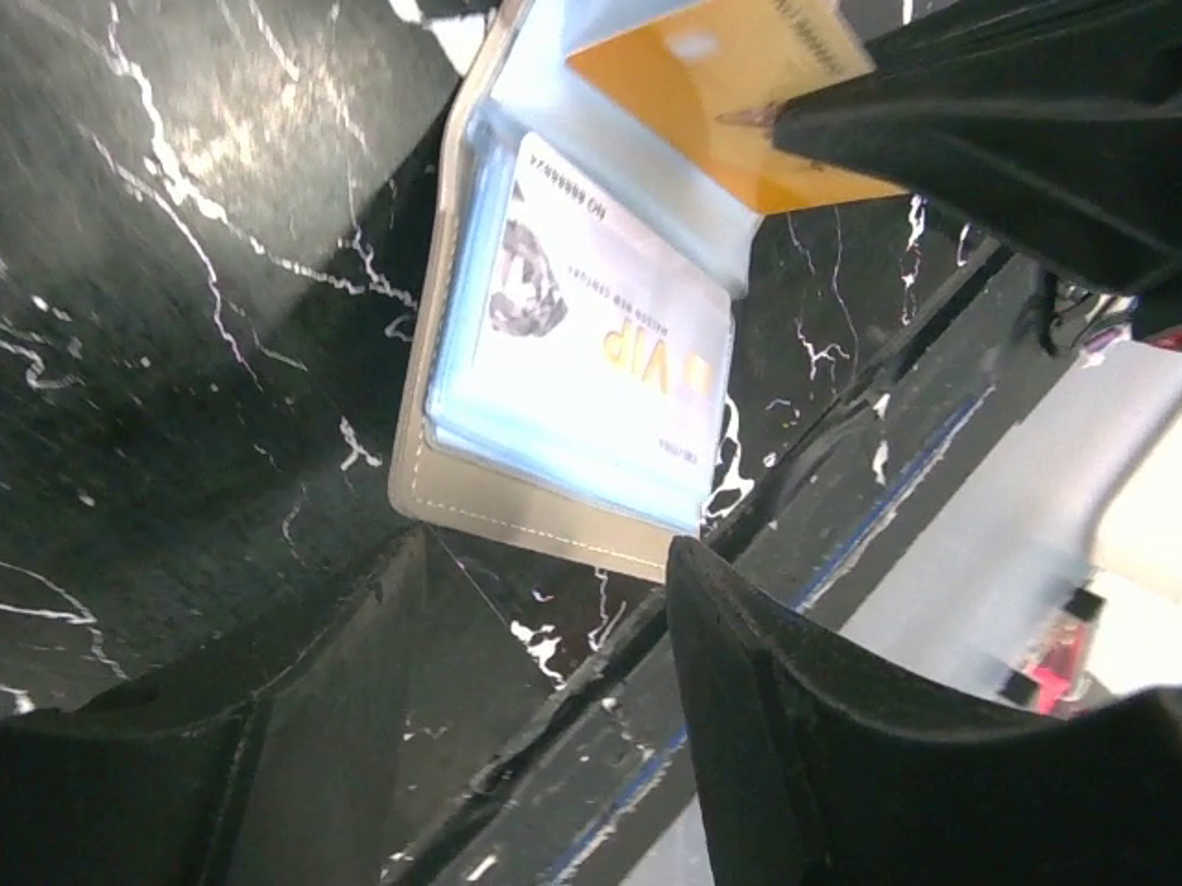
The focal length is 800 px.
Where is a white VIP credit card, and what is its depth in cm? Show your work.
Location: (580, 373)
Endpoints: (556, 486), (625, 211)
Apparent span = √((625 − 556)² + (486 − 211)²) = 284 px
True span ≈ 6.5 cm
Distance from the camera = focal length × true span ÷ apparent span = 800 × 6.5 ÷ 284 = 18.3 cm
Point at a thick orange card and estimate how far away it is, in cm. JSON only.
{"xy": [700, 72], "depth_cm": 16.6}
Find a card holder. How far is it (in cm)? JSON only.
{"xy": [530, 115], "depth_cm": 16.7}
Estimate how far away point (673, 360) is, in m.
0.20
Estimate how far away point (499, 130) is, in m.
0.16
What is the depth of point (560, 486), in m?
0.17
